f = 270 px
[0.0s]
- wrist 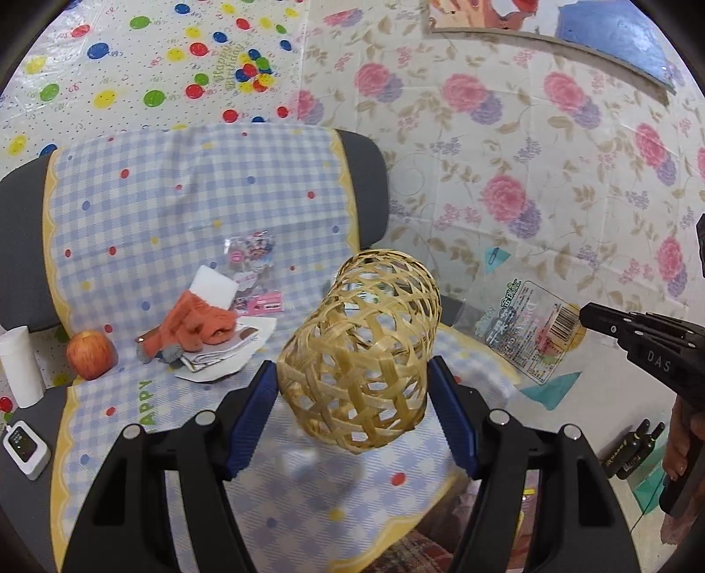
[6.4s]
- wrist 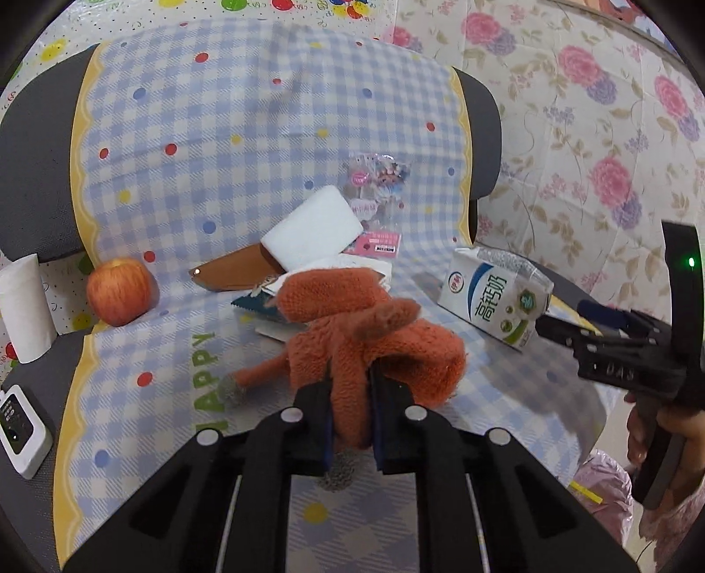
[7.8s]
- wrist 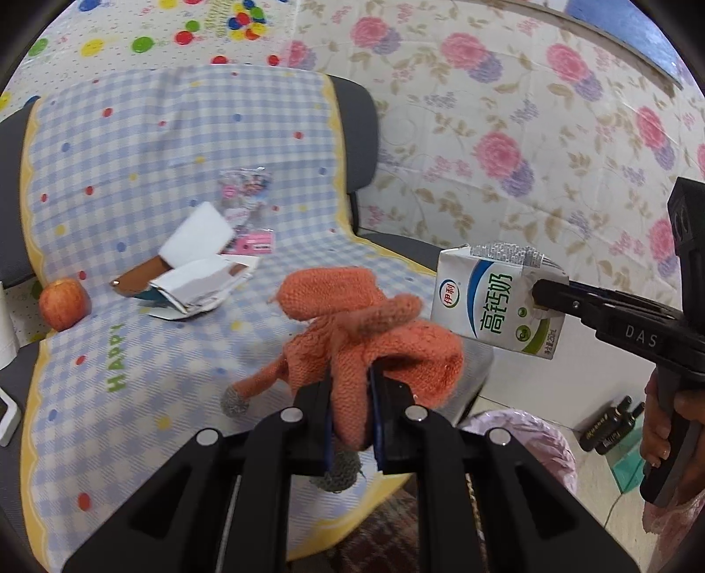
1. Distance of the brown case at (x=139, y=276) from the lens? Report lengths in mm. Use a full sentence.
The brown case at (x=139, y=276) has a depth from the camera of 300 millimeters.
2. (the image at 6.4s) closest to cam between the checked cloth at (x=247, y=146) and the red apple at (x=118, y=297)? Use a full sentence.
Comparing the checked cloth at (x=247, y=146) with the red apple at (x=118, y=297), the nearer to the camera is the red apple.
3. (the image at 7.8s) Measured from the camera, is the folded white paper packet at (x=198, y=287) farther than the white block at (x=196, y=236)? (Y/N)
N.
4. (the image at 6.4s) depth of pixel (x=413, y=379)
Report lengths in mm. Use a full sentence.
The distance between the camera and pixel (x=413, y=379) comes out to 117 millimeters.
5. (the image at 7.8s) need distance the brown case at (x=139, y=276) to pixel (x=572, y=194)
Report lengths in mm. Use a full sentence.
In the real scene, the brown case at (x=139, y=276) and pixel (x=572, y=194) are separated by 827 millimeters, point to point.
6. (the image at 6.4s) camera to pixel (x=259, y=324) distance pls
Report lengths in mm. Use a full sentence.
The distance from the camera to pixel (x=259, y=324) is 220 millimeters.
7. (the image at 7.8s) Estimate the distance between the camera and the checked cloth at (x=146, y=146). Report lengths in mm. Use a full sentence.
Seen from the camera, the checked cloth at (x=146, y=146) lies at a depth of 247 millimeters.
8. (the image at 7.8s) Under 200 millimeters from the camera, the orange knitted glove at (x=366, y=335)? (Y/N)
Y.
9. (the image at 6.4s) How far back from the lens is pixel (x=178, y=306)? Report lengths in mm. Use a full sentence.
The distance between the lens and pixel (x=178, y=306) is 244 millimeters.
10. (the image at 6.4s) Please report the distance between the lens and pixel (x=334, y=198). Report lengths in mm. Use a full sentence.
Pixel (x=334, y=198) lies at roughly 296 millimeters from the camera.
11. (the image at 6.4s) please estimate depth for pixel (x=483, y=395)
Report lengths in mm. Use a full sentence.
The depth of pixel (x=483, y=395) is 172 millimeters.
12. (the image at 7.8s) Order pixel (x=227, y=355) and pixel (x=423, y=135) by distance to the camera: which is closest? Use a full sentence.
Of pixel (x=423, y=135) and pixel (x=227, y=355), the one nearer the lens is pixel (x=227, y=355).
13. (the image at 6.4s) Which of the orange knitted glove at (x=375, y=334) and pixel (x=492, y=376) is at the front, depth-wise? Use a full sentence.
In the depth comparison of the orange knitted glove at (x=375, y=334) and pixel (x=492, y=376), the closer one is the orange knitted glove at (x=375, y=334).
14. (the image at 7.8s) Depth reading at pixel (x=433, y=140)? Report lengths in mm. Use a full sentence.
The distance between the lens and pixel (x=433, y=140) is 539 millimeters.
